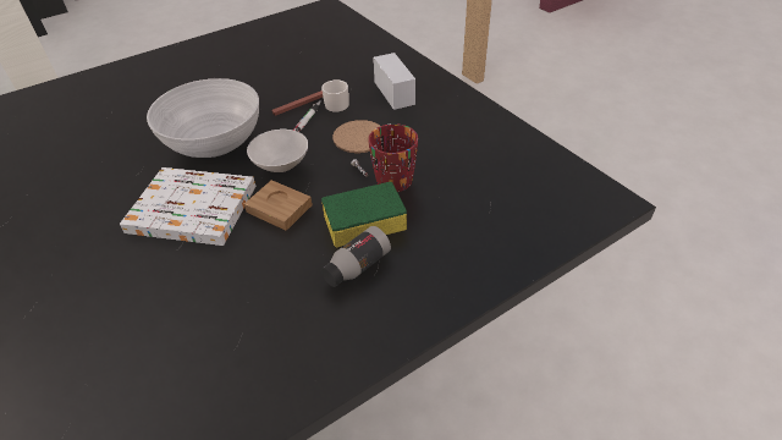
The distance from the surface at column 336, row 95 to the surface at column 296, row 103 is 8.9 cm.
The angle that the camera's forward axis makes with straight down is 45 deg.
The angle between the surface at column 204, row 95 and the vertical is 23 deg.
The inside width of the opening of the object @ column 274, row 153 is 9.5 cm.
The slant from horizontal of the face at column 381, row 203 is 0 deg.
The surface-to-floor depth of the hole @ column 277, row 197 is 0.5 cm.
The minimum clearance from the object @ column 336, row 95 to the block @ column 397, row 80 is 7.0 cm.
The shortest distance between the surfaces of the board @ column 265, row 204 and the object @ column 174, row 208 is 0.7 cm.
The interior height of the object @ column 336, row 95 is 3.7 cm.
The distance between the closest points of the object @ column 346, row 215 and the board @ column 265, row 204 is 3.2 cm.
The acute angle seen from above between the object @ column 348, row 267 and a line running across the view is 46 deg.
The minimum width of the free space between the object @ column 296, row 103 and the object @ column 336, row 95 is 1.9 cm.
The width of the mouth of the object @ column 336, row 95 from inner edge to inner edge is 4.4 cm.
